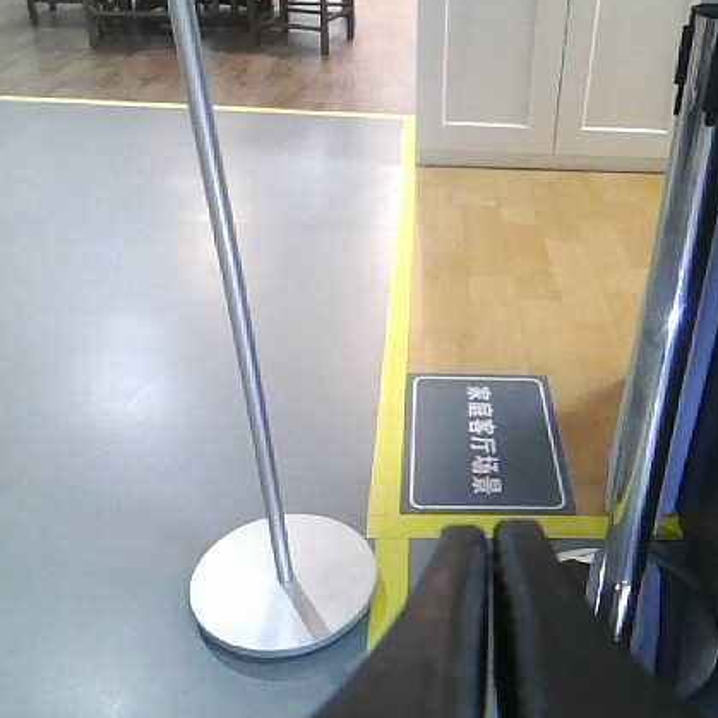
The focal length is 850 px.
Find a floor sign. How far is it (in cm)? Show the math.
Position in the image: (485, 444)
Endpoints: (409, 442), (560, 444)
Span in pixels = sqrt((560 - 409)^2 + (444 - 442)^2) = 151 px
True span ≈ 29.3 cm
Distance = focal length * true span / span in pixels = 850 * 29.3 / 151 = 164.9 cm
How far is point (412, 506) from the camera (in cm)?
148.6
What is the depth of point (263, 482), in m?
1.15
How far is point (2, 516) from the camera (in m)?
1.43
